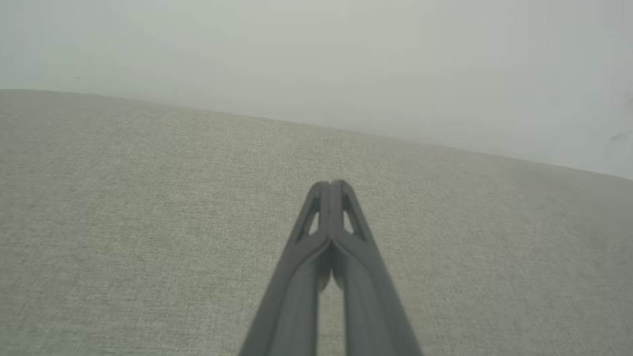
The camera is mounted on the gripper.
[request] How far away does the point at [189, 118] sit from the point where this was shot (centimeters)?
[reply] It's roughly 40.7 centimeters from the lens.
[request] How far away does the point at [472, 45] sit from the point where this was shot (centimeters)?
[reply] It's roughly 56.5 centimeters from the lens.
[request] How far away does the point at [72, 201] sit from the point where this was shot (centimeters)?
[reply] It's roughly 25.1 centimeters from the lens.
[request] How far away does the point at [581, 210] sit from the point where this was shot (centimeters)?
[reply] It's roughly 37.3 centimeters from the lens.
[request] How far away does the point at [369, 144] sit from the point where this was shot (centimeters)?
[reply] It's roughly 42.4 centimeters from the lens.
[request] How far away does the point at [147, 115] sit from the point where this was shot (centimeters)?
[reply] It's roughly 39.8 centimeters from the lens.
